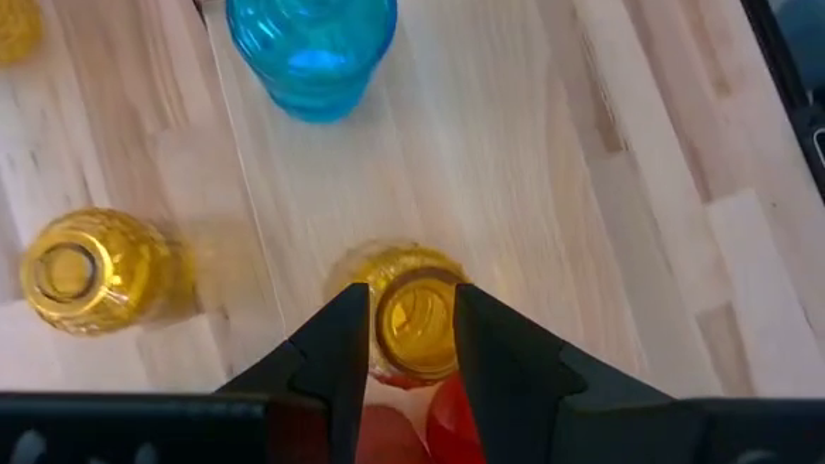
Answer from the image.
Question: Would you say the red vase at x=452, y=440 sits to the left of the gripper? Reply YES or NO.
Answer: NO

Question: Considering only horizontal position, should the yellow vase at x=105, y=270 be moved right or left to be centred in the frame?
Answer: right

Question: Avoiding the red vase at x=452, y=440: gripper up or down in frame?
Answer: up

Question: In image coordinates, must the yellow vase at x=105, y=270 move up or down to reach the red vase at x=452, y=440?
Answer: down

